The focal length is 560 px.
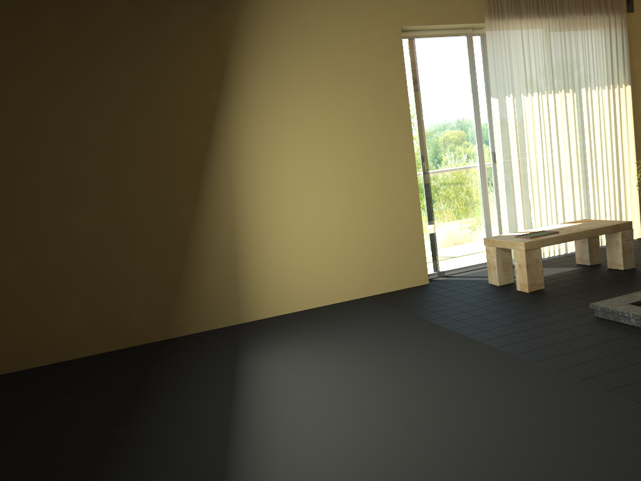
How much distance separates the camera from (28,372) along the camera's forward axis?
12.9ft

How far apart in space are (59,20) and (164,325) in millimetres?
2365

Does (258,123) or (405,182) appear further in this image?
(405,182)

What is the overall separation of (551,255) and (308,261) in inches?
99.4

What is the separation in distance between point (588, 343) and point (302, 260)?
7.63 ft

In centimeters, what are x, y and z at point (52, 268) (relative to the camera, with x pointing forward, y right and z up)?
(405, -196, -27)

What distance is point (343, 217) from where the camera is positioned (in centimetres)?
480

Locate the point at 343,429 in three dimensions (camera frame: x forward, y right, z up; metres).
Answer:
(2.45, 0.10, -0.87)

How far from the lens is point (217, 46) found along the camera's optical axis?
4.36m

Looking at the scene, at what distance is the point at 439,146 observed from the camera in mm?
5272

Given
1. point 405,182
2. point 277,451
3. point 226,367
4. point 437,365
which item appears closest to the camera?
point 277,451

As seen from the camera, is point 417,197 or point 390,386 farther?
point 417,197

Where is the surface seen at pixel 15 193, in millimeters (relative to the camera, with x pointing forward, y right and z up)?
(3940, -2166, 271)

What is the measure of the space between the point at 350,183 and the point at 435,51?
1.56 meters

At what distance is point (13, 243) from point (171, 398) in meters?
1.82

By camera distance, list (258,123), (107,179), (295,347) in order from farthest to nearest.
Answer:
(258,123) > (107,179) > (295,347)

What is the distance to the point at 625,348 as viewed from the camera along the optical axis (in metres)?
2.96

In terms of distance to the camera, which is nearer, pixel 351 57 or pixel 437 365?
pixel 437 365

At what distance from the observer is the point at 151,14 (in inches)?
165

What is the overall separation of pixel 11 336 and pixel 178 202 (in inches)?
59.7

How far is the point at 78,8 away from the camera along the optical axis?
158 inches

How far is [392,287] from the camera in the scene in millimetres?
4993

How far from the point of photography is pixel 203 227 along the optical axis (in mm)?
4400
